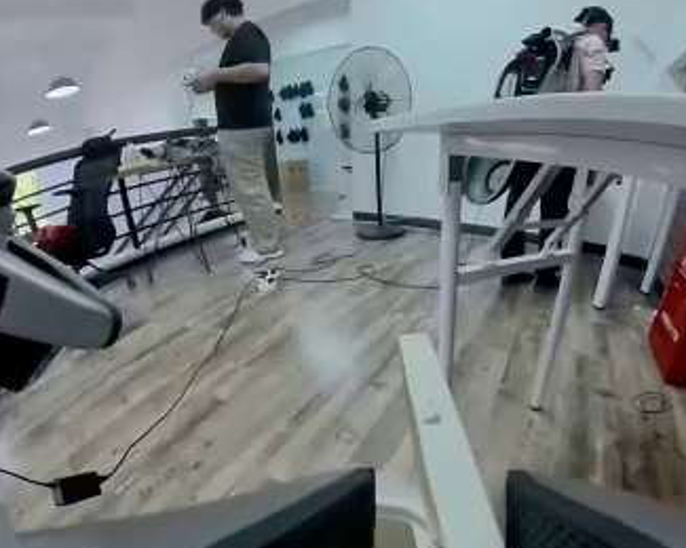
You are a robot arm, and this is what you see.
(1) How far from the camera would you say the spot at <404, 544> is, in centimeters?
Solution: Estimated at 28 cm.
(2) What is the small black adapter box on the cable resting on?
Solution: It is resting on the wood-look floor.
(3) So how far away from us is the spot at <357, 110> in this picture, in centimeters?
Solution: It's 247 cm away.
(4) farther from camera: the fan at <372, 83> or the spot at <307, 291>?
Solution: The fan at <372, 83> is further.
(5) Which of the spot at <349, 237> and the spot at <180, 376> is the camera farther from?
Solution: The more distant is the spot at <349, 237>.
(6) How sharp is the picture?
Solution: Rather soft and slightly blurry.
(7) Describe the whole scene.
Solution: This is an indoor room with a wood-look floor, light walls and a dark railing along the left side. One person in a dark T-shirt stands holding something in their hands, and another person wearing a backpack stands behind a white table. A tall pedestal fan stands between them, and cables run across the floor.
